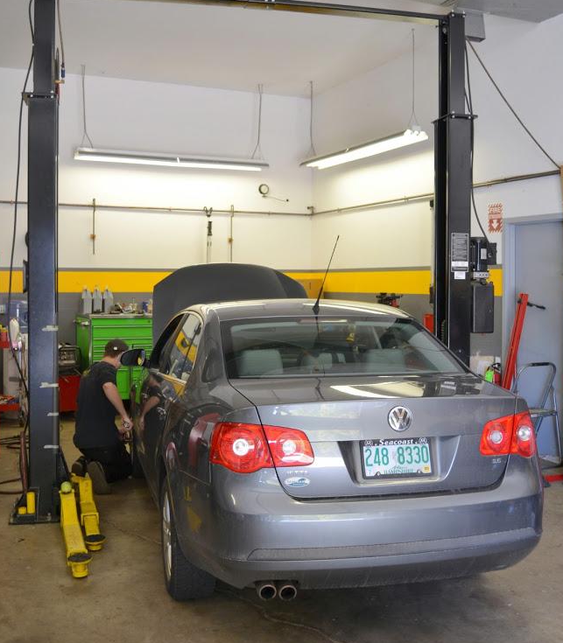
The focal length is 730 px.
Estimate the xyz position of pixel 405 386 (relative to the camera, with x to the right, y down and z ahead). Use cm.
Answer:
(49, 25, 286)

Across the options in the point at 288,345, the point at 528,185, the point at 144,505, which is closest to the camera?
the point at 288,345

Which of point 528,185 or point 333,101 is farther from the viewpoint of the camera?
point 333,101

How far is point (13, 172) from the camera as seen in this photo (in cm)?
916

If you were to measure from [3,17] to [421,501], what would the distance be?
694cm

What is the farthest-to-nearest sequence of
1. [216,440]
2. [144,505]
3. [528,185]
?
[528,185] → [144,505] → [216,440]

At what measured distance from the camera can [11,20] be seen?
24.6 feet

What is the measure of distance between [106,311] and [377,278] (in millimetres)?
3417

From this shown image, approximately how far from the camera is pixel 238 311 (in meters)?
3.49

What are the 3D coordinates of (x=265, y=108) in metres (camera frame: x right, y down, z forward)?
(-0.23, -3.05, 10.49)

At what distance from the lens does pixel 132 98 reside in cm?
981

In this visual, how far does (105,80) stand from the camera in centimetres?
965

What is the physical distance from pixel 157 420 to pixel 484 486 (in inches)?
68.2

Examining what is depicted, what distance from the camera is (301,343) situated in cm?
326

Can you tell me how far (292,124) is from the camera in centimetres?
1063

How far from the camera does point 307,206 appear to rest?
10900mm

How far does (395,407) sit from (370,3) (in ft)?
18.1

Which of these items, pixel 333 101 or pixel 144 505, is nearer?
pixel 144 505

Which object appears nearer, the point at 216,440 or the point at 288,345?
the point at 216,440

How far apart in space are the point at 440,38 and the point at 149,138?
545 centimetres

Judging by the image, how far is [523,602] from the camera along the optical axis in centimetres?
335

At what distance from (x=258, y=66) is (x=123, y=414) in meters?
5.58

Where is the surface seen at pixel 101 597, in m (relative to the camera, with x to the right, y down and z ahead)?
(-0.83, 1.27, 3.35)
